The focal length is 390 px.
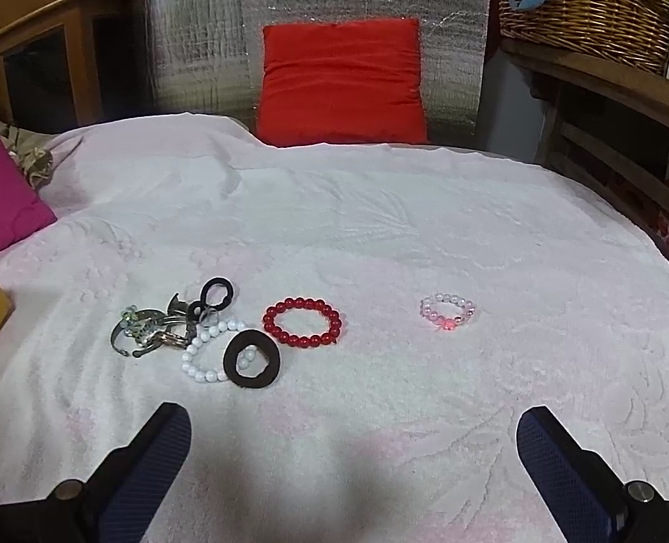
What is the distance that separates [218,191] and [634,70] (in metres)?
0.681

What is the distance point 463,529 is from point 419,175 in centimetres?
52.3

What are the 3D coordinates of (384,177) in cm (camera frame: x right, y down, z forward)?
(7.8, -14.9, 60.3)

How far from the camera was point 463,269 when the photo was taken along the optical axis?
1.289 feet

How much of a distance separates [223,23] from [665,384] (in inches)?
48.11

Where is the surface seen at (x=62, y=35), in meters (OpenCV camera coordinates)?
(-0.725, -0.635, 0.708)

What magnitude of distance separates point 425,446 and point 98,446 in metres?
0.239

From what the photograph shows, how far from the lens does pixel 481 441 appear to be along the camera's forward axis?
237 millimetres

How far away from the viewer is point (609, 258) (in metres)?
0.421

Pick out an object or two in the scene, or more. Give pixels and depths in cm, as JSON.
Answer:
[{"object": "white-clothed table", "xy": [408, 238], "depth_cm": 44.2}]

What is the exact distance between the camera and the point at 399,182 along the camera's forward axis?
22.90 inches

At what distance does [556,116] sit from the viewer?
981 millimetres

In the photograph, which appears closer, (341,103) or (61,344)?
(61,344)

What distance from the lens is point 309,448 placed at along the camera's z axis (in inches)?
9.42

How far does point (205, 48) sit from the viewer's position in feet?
3.182

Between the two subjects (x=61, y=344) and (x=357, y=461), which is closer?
(x=357, y=461)

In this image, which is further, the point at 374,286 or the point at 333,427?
the point at 374,286

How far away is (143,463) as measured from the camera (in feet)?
0.249
